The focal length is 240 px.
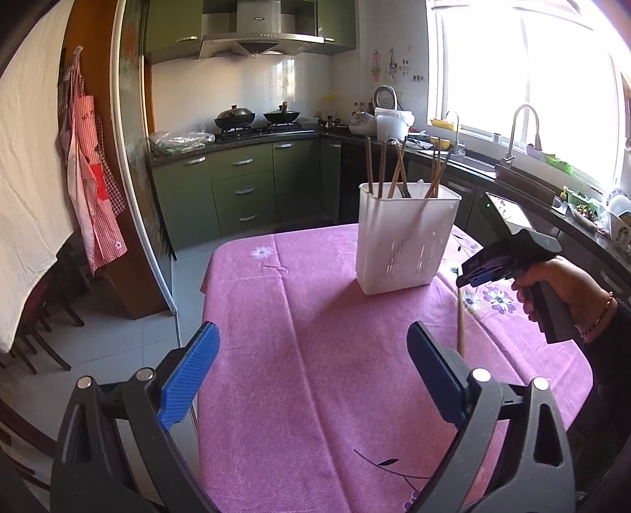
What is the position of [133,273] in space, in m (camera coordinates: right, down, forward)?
(-0.950, 0.076, 1.033)

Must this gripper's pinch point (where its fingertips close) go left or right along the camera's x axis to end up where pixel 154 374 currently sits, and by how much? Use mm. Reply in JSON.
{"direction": "left", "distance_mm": 56}

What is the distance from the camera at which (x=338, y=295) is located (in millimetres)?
372

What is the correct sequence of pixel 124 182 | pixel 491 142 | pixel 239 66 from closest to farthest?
1. pixel 124 182
2. pixel 491 142
3. pixel 239 66

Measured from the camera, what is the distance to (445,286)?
38.0cm

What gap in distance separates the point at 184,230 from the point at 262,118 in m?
1.176

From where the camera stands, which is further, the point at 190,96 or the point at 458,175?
the point at 190,96

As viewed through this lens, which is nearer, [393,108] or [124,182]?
[124,182]

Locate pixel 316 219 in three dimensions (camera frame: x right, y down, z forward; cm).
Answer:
(3.0, -34.9, 211.8)

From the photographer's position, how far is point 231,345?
294 millimetres

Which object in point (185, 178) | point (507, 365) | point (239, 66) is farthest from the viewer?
point (239, 66)

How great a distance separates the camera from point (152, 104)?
1390mm

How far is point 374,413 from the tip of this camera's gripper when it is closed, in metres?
0.170

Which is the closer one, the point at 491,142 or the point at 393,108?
the point at 491,142

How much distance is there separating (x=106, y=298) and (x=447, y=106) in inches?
115.37

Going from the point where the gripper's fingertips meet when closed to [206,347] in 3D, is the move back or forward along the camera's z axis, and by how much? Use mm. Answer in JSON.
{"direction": "back", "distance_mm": 32}

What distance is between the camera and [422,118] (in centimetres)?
146.0

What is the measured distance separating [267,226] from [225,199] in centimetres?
43.9

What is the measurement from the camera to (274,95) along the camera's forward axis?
1.875 metres

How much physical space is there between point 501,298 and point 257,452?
1.478 feet

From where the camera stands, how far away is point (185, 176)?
4.712 feet

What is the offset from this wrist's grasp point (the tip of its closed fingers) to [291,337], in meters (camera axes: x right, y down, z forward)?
(-0.028, 0.068, 0.177)

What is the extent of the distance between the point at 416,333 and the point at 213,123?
2.243 meters

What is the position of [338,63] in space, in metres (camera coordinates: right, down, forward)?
(0.255, -1.959, 1.834)

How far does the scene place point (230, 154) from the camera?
4.982 feet

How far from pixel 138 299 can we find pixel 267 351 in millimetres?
1281

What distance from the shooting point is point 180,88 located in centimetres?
144.2
